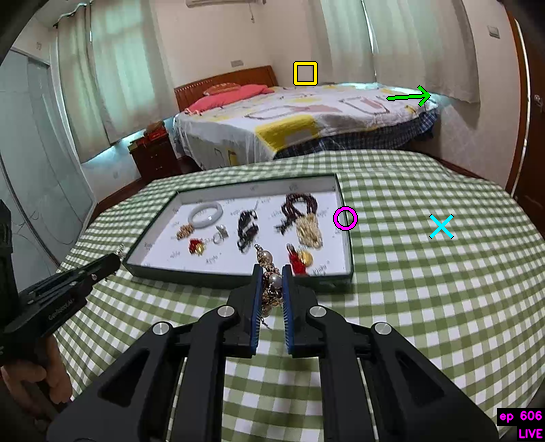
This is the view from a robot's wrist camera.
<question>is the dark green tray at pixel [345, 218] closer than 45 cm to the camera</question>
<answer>Yes</answer>
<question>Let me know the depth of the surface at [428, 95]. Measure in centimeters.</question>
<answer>101 cm</answer>
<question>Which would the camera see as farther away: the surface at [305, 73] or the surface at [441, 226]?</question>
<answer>The surface at [305, 73]</answer>
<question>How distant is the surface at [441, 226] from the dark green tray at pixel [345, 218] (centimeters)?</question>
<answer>17 cm</answer>
